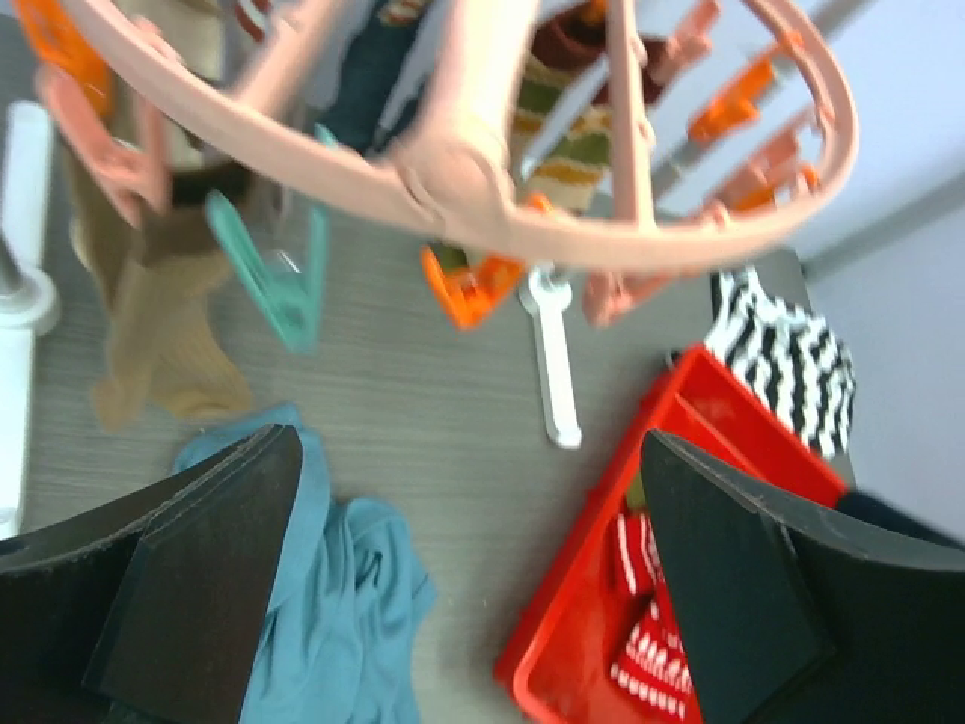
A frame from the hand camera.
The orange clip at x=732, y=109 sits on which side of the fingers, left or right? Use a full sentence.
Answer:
Relative to my fingers, the orange clip at x=732, y=109 is on my right.
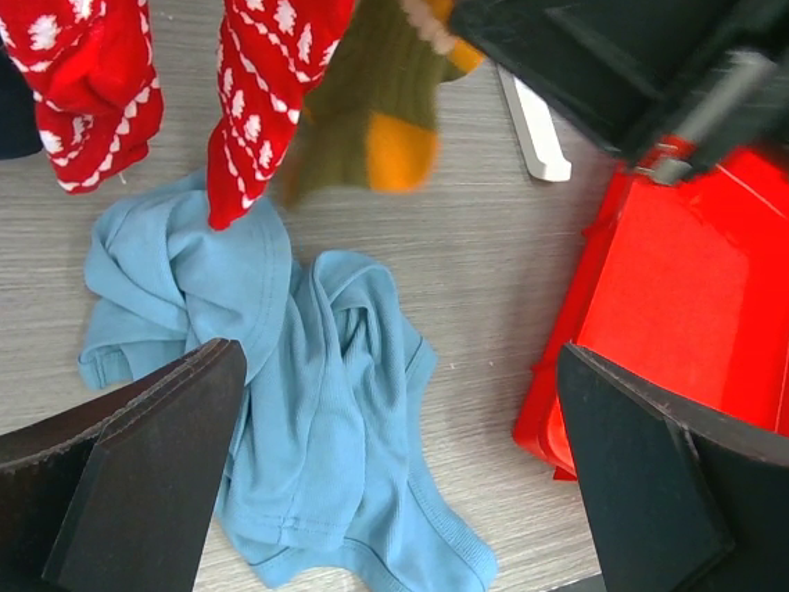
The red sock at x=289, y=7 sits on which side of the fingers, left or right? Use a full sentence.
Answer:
Relative to my fingers, the red sock at x=289, y=7 is on my left.
